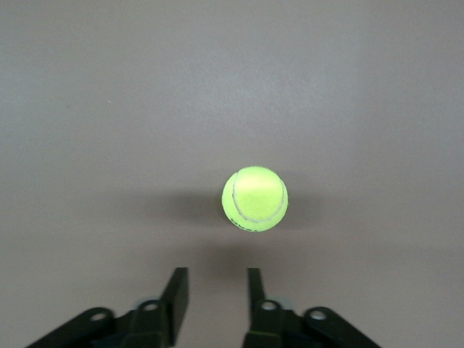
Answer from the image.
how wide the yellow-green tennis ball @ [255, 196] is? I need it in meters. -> 0.064 m.
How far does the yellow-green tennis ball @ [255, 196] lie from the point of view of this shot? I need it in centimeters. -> 26.6 cm.
